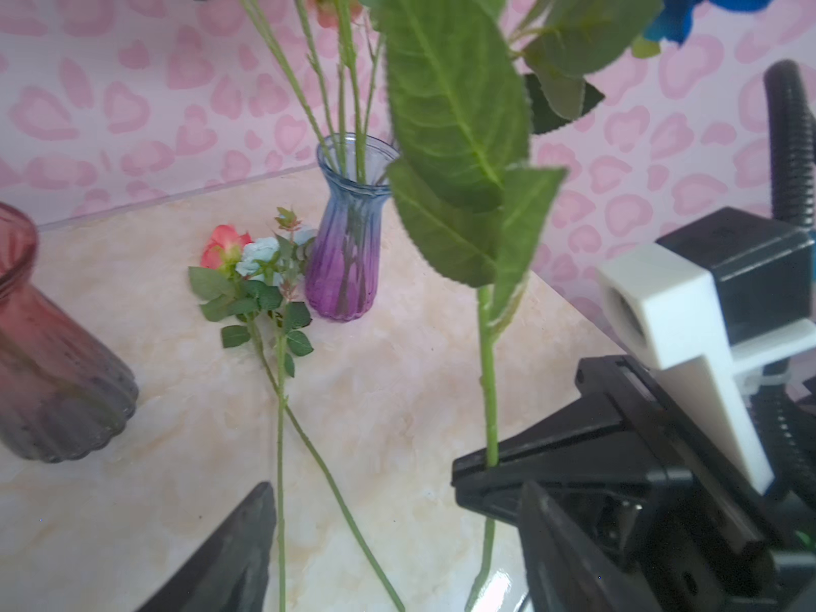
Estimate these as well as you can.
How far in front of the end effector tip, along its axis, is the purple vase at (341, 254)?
Roughly 0.341 m ahead of the tips.
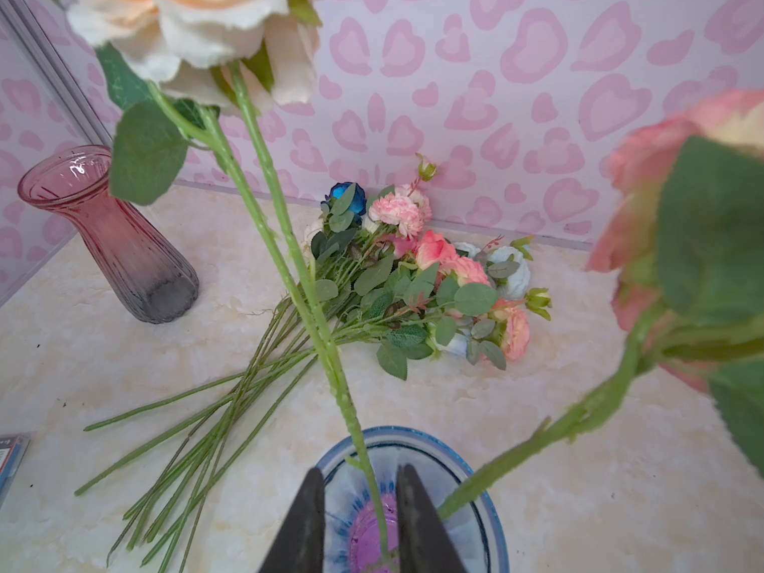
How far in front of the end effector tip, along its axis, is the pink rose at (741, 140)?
Roughly 0.018 m ahead of the tips.
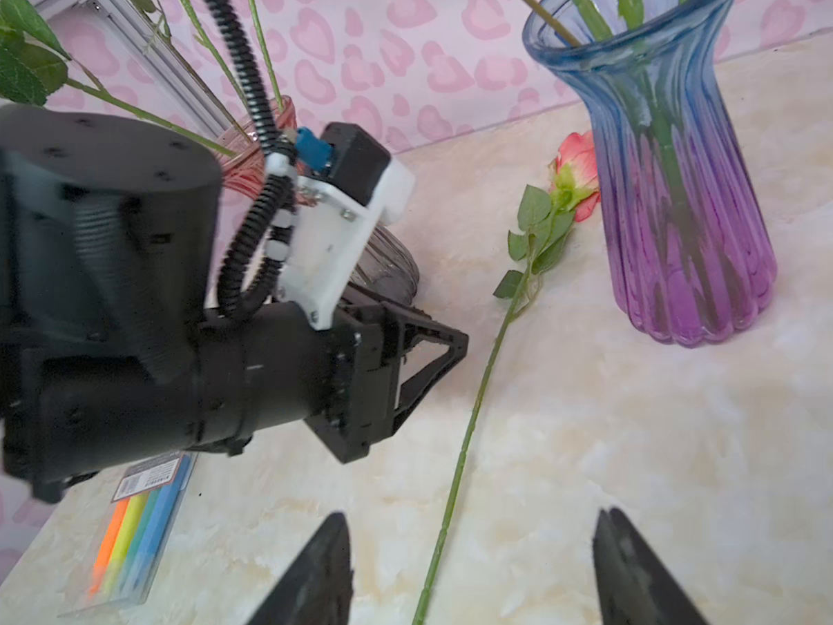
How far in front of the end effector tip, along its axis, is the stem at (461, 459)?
Roughly 0.192 m ahead of the tips.
